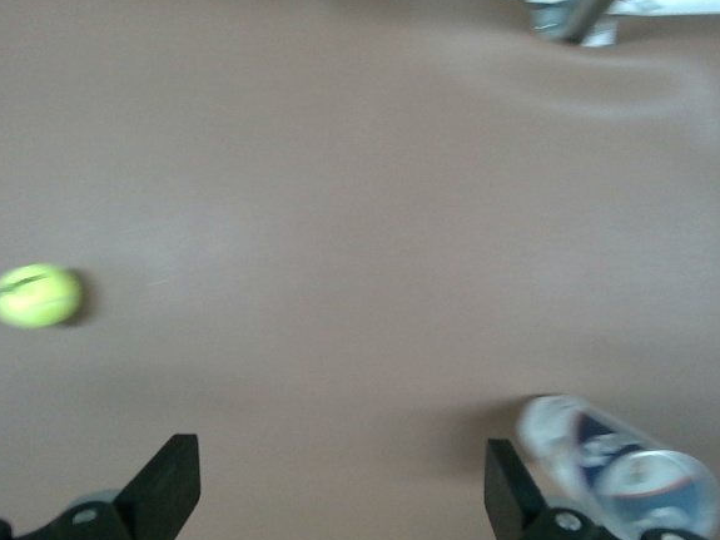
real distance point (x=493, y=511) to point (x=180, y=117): 550 millimeters.
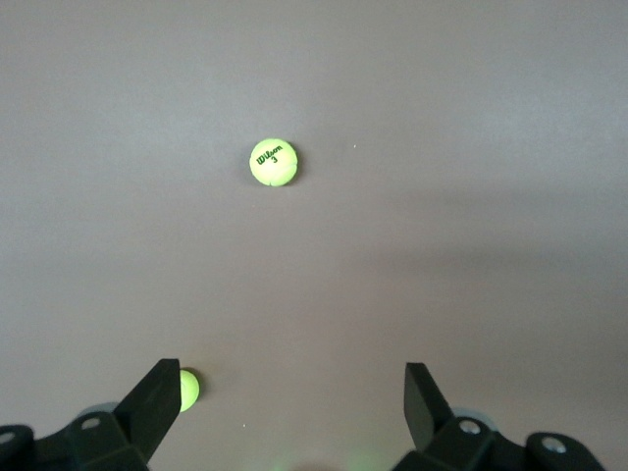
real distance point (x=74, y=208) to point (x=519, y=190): 711 millimeters.
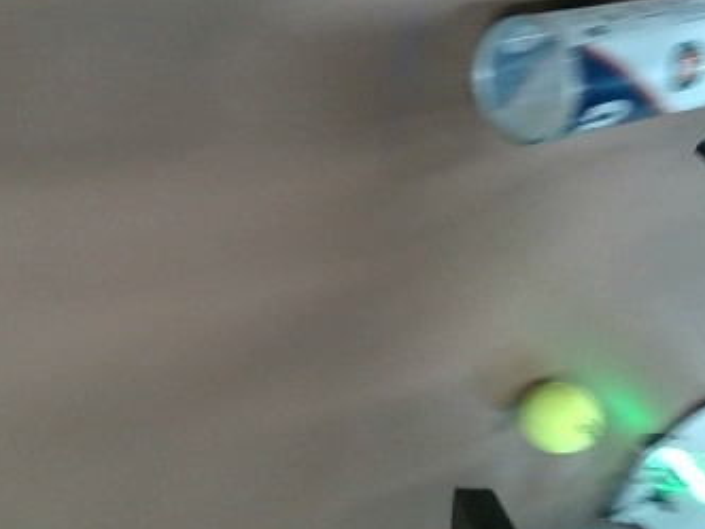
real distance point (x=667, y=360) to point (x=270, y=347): 540 millimeters.
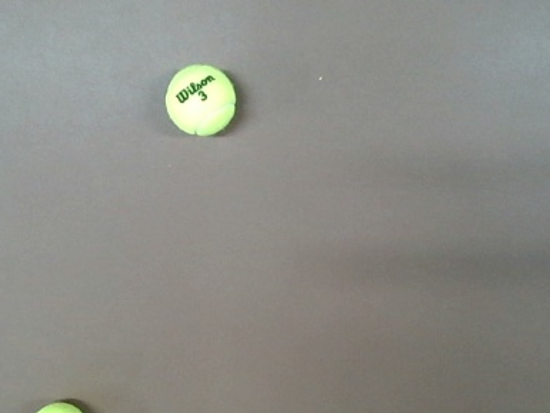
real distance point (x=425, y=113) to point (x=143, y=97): 294 millimeters.
